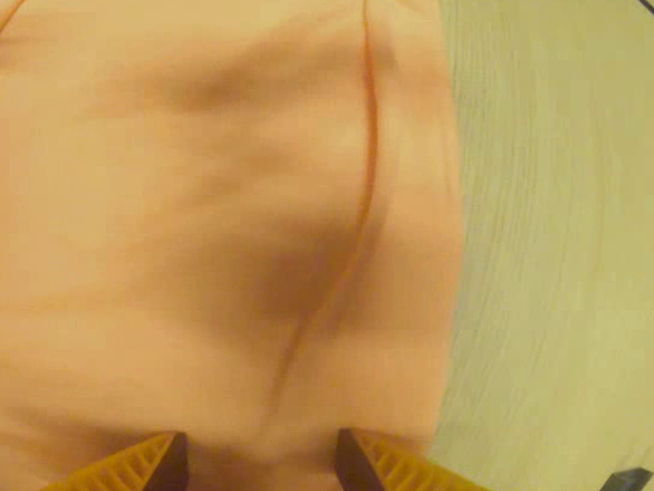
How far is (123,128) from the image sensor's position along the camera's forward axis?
118 mm

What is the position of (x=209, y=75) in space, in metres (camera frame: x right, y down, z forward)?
(-0.040, -0.073, 0.126)

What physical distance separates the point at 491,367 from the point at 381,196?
85 millimetres

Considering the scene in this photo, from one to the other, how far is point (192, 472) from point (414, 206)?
13.4 centimetres

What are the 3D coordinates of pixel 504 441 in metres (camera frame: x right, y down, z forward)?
(0.080, 0.090, 0.133)

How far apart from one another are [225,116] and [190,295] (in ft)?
0.233

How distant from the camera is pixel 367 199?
0.129m

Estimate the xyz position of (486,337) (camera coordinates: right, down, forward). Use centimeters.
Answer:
(6.2, 3.8, 13.5)

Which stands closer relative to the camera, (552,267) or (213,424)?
(213,424)

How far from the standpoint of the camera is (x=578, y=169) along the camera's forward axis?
0.156 m

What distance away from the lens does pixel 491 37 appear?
158 millimetres

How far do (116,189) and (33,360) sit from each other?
2.99 inches

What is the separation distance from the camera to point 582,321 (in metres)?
0.146

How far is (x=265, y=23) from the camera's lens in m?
0.134

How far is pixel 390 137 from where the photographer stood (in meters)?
0.134

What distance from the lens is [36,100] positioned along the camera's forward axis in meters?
0.111

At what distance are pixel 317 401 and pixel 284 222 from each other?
0.068 meters

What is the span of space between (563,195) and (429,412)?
119 millimetres

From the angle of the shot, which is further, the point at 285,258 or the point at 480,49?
the point at 480,49

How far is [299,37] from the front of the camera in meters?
0.135

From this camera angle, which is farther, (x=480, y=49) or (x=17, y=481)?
(x=480, y=49)
